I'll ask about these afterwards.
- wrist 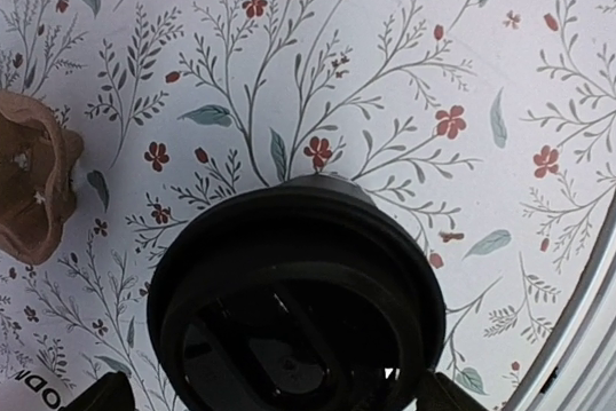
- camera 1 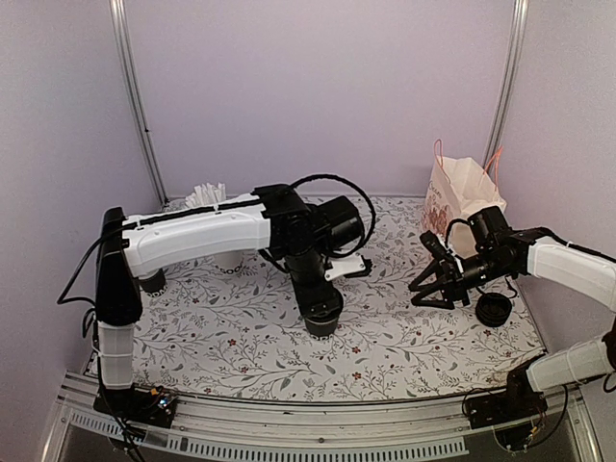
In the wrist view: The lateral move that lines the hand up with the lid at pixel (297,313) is 0.005 meters to the right.
